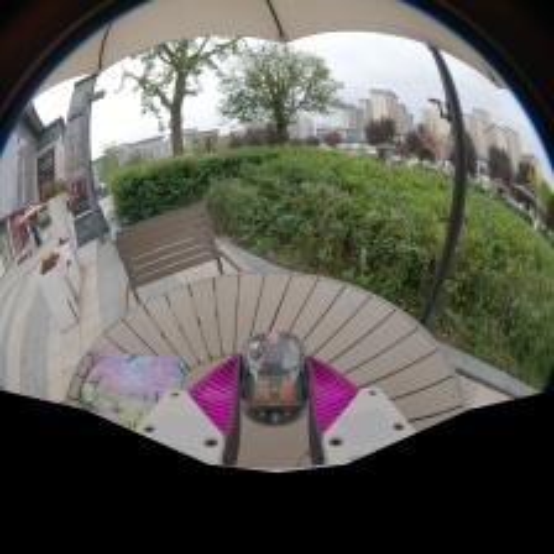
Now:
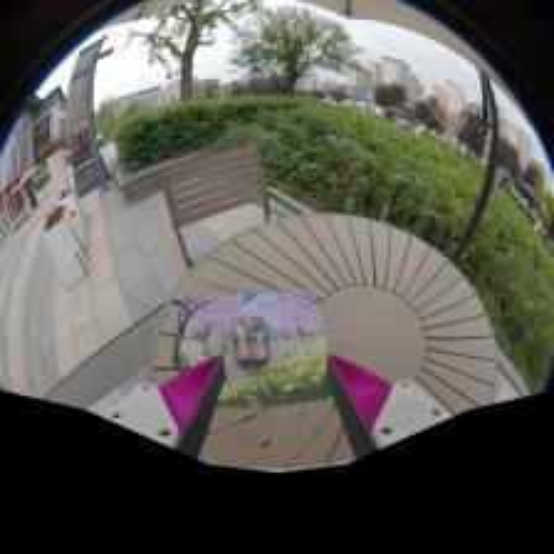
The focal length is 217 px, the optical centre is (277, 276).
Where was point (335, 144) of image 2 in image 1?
[308, 191]
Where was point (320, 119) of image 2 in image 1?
[299, 167]
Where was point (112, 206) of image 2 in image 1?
[106, 259]
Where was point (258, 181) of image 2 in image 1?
[209, 241]
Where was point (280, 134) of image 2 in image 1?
[260, 187]
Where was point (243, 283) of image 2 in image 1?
[134, 345]
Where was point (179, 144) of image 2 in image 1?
[168, 201]
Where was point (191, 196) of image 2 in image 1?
[144, 259]
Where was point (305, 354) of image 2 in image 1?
hidden
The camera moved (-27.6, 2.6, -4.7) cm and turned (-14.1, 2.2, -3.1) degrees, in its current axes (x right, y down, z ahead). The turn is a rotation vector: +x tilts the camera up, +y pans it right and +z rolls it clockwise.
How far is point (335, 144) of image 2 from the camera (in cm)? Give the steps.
Match in image 1: (308, 191)
Lens distortion: too large to triangulate
Estimated depth: about 179.9 cm
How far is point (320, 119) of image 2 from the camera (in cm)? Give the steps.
Match in image 1: (299, 167)
Lens distortion: too large to triangulate
Estimated depth: about 236.3 cm
